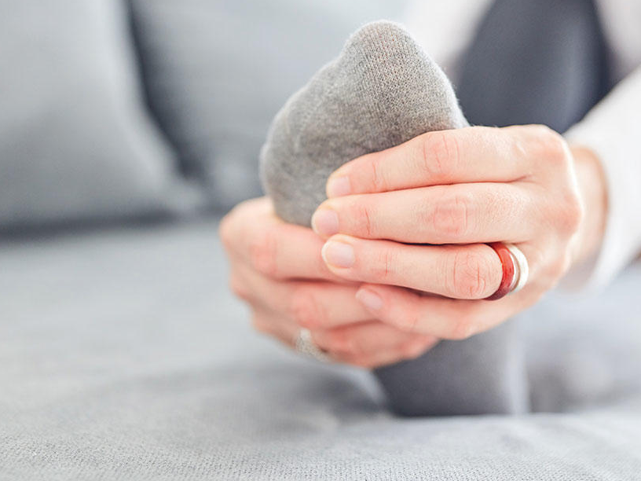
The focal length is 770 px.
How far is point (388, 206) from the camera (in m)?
0.296
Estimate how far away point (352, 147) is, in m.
0.305
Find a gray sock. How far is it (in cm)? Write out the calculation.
Pixel: (366, 124)
Endpoints: (336, 61), (469, 411)
Apparent span = √((469 - 336)² + (411 - 61)²) = 374 px
Actual span ≈ 15.0 cm
Distance from the camera = focal length × actual span / apparent span = 770 × 15.0 / 374 = 30.9 cm
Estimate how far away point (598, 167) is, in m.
0.401
